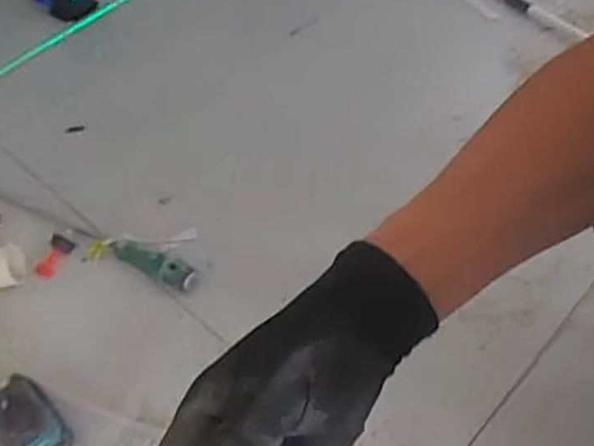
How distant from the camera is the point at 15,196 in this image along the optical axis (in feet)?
2.85

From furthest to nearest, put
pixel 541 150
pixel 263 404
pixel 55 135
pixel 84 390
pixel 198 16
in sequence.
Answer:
1. pixel 198 16
2. pixel 55 135
3. pixel 84 390
4. pixel 541 150
5. pixel 263 404

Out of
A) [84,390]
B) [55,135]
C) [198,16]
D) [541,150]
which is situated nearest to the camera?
[541,150]

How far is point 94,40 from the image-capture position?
1015 millimetres

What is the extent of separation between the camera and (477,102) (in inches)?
37.57

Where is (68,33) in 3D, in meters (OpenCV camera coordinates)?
(-0.345, -0.287, 1.013)

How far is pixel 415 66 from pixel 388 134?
12.5 cm

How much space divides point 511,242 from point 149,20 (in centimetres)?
83.1

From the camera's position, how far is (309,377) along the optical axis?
282 mm

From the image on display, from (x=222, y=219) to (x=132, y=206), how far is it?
131mm

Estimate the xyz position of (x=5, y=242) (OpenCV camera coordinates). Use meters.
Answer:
(-0.351, 0.024, 0.813)

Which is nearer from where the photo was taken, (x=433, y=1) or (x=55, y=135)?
(x=55, y=135)

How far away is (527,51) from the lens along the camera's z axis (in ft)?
3.20

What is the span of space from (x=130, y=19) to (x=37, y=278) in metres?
0.44

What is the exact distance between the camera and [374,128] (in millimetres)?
967

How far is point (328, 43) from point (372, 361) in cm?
79.7

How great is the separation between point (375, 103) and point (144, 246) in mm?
410

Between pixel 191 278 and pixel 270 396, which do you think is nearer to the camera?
pixel 270 396

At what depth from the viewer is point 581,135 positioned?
31.2 centimetres

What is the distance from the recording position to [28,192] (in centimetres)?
87.6

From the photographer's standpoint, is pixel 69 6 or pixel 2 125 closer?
pixel 2 125

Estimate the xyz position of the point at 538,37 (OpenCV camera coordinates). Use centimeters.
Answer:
(37.2, -28.5, 98.6)

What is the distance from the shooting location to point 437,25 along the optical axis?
3.339 ft
